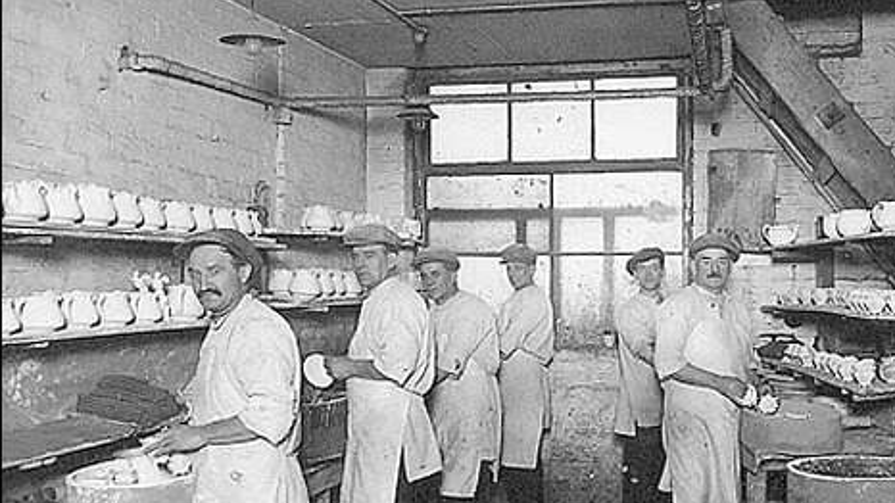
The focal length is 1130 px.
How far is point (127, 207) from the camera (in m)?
4.176
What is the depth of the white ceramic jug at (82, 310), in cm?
387.9
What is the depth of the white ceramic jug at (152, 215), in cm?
433.2
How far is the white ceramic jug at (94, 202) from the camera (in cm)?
400.0
